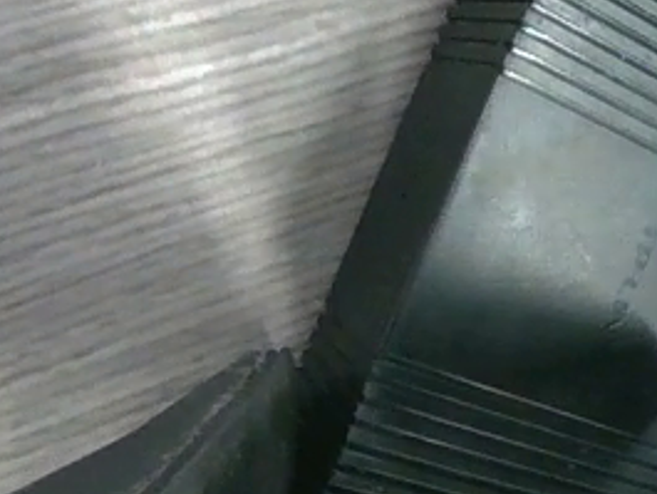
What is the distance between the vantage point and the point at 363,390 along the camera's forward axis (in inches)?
5.46

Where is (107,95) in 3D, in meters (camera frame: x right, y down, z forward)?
(-0.028, -0.020, 0.146)

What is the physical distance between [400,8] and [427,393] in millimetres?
55

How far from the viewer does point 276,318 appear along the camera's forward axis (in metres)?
0.159

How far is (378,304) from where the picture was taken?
0.143 metres

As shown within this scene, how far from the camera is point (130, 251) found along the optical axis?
0.151 metres

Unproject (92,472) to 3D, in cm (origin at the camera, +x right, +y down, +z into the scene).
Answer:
(-2.1, 2.1, 10.4)

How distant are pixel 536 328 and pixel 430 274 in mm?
17

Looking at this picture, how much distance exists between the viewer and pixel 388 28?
0.155 meters

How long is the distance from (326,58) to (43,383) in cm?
5.8

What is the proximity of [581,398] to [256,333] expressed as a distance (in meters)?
0.048

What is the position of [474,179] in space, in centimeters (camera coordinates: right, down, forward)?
(1.9, -0.9, 13.6)

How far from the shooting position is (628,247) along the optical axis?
0.143 metres

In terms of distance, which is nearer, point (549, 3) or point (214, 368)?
point (549, 3)

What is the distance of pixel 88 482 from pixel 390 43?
80 millimetres

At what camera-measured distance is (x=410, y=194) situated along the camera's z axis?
0.146 meters

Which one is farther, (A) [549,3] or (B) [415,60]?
(B) [415,60]

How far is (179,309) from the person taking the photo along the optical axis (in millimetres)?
155

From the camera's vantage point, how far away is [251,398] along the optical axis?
0.129 metres

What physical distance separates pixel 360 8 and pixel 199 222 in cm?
3.7
